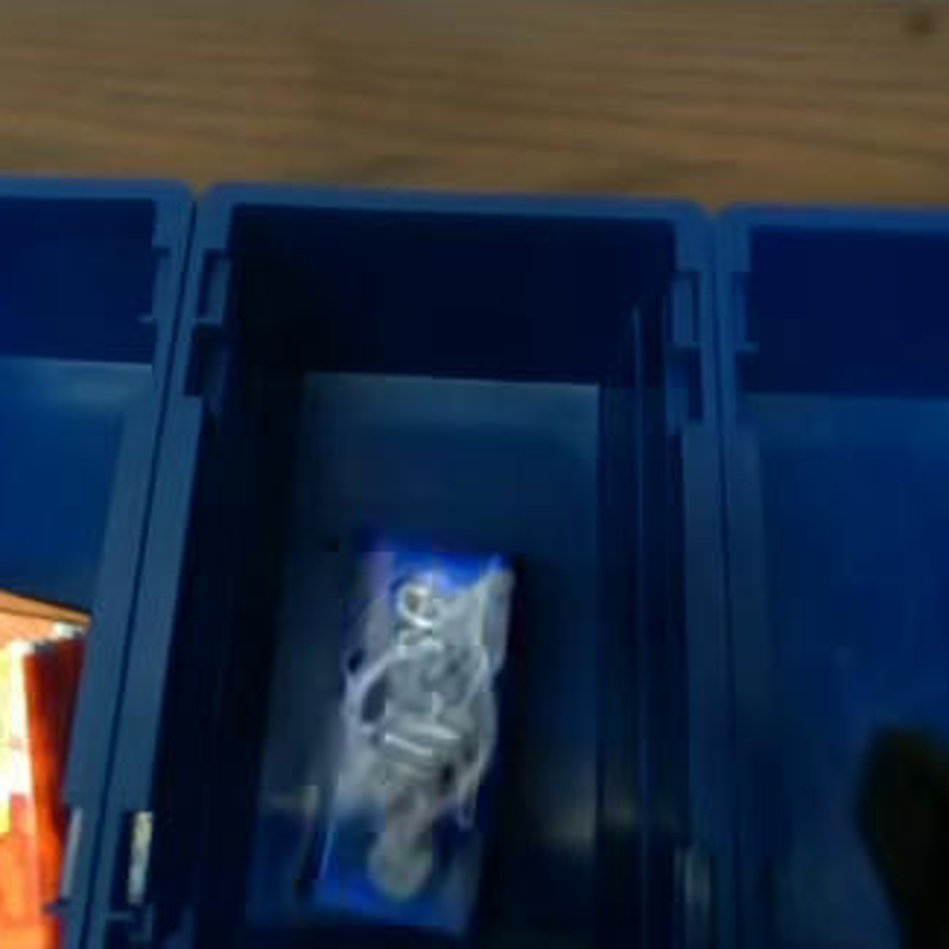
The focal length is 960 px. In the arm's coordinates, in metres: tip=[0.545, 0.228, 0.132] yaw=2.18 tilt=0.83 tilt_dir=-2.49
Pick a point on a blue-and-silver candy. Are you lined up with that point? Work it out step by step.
Blue-and-silver candy: at (427, 664)
Going straight down, the gripper lands at: (450, 744)
Gap right in the picture ≈ -0.005 m
Gap up in the picture ≈ 0.017 m
Picture right, in the arm's axes = (cos(yaw), sin(yaw)) = (cos(2.18), sin(2.18)) = (-0.572, 0.820)
Picture up, in the arm's axes = (-sin(yaw), cos(yaw)) = (-0.820, -0.572)
Move = gap right × picture right + gap up × picture up = -0.005 × (-0.572, 0.820) + 0.017 × (-0.820, -0.572) = (-0.011, -0.014) m
New position = tip + move = (0.545, 0.228) + (-0.011, -0.014) = (0.534, 0.214) m
Length of the move = √((-0.011)² + (-0.014)²) = 0.018 m
Lined up (within 0.02 m)? 0.018 < 0.02, so yes
